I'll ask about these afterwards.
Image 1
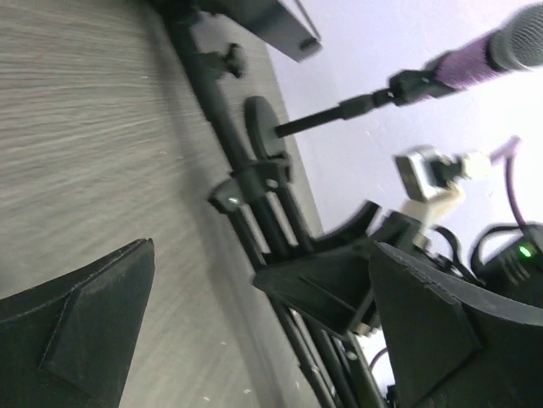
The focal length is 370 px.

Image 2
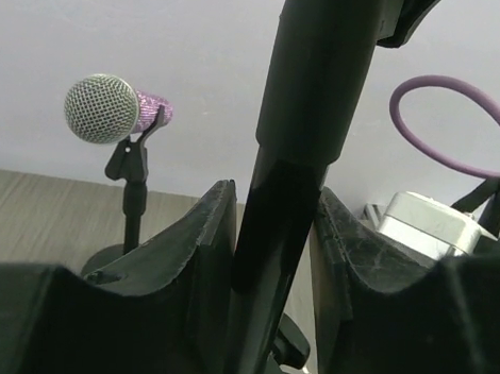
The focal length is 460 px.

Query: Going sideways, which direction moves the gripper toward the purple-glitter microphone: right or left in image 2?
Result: left
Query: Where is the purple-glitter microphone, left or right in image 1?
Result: right
